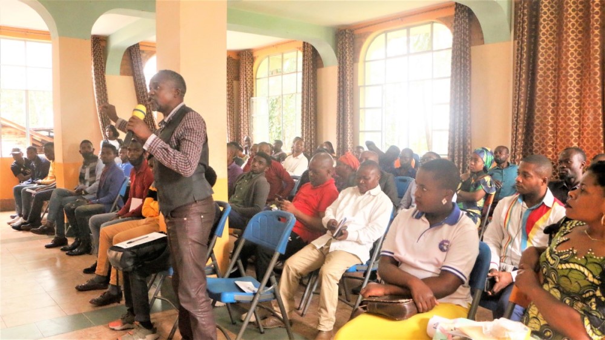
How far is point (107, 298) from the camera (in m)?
3.627
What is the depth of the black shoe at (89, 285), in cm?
396.1
